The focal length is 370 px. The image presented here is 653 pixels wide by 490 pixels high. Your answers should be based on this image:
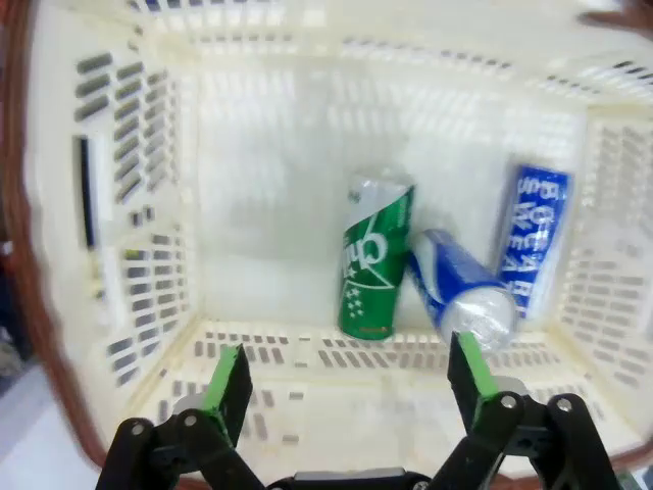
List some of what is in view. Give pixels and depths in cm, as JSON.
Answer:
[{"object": "basket", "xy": [132, 205], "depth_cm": 20.8}]

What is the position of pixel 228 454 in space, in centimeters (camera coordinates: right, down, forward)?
(-2.6, 5.2, 8.1)

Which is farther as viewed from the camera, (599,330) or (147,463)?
(599,330)

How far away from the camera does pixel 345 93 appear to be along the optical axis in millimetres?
281

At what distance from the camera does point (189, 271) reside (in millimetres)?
316

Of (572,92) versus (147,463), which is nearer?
(147,463)

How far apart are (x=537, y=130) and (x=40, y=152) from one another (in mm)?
359

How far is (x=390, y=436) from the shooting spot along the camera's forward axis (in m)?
0.213

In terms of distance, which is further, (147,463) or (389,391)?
(389,391)

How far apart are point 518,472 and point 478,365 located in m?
0.126

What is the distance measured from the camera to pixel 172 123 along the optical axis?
0.826 feet

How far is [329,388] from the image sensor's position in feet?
0.855

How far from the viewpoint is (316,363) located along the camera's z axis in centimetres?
28.9

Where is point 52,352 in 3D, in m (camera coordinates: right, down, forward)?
(-0.129, 0.047, 0.134)

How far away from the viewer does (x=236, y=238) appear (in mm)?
322

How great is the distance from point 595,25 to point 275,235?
11.05 inches

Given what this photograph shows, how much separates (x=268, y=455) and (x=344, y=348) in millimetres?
134

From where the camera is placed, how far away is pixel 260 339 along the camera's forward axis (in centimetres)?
32.3
